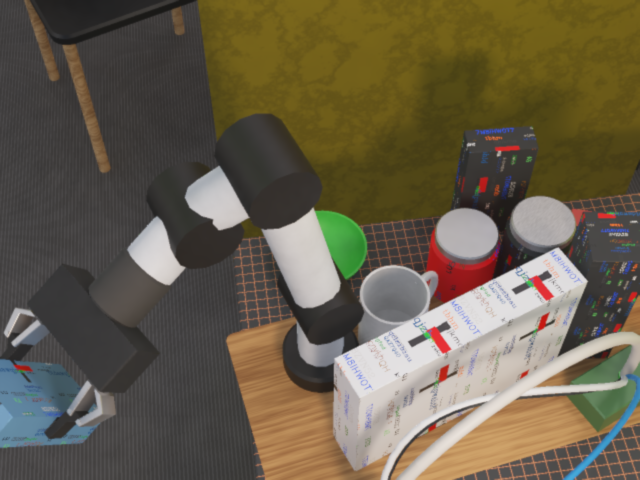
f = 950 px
<question>Which is closer to the camera if you compare the box near column 453, row 355 and the jar near column 462, row 252?</question>
<answer>box</answer>
<question>What is the distance between the camera and the mug near column 393, row 299? Report lengths in cm. Just the number.</question>
<answer>124.6</answer>
<question>Of the surface at column 371, row 418 and the surface at column 508, row 241, is the latter farther from the camera? True or false?</question>
<answer>True.</answer>
